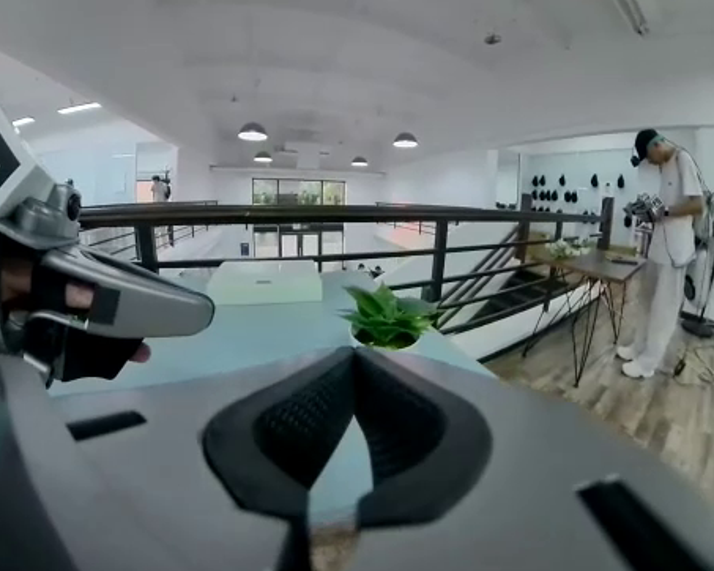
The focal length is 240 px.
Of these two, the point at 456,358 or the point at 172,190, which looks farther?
the point at 172,190

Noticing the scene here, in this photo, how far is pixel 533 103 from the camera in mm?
2439

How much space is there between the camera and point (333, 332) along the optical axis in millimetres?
545

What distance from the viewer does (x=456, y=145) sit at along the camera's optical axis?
4226 millimetres

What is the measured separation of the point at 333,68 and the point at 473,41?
8.010 ft

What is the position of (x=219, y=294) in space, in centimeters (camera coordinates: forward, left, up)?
(60.9, 37.4, -3.5)

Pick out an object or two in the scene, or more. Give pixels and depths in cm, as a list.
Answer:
- plant (390, 317): 35.8 cm

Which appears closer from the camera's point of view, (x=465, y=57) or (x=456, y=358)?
(x=456, y=358)

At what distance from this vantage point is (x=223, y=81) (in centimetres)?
308.5

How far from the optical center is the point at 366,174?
23.458ft

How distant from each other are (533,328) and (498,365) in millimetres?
484

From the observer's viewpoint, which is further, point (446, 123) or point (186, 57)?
point (446, 123)

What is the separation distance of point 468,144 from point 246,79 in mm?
4579

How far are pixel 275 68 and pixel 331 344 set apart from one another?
4.794 metres

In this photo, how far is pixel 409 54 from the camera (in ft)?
8.763

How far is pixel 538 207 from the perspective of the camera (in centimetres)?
444.5

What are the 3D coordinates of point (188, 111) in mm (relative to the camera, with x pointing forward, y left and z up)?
(3292, 3417, 3262)

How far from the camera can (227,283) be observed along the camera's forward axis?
2.022 feet
